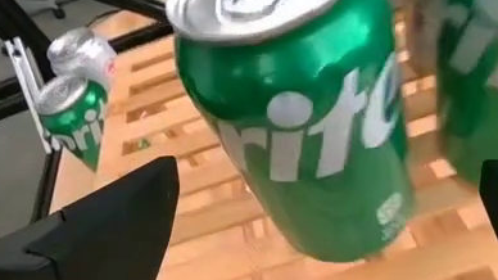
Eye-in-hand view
Input: From the camera's view, which of right or left makes the statement 'the green Sprite can @ (280, 13) lies to the ___ of the silver can @ (80, 52)' true? Format: JSON
Output: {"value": "right"}
Input: Suppose the silver can @ (80, 52) gets nudged to the right in the picture; would it end up more centred? Format: JSON
Output: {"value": "yes"}
Input: Does the green Sprite can @ (280, 13) miss out on being the less distant of it and the silver can @ (80, 52) from the lens? Format: JSON
Output: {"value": "no"}
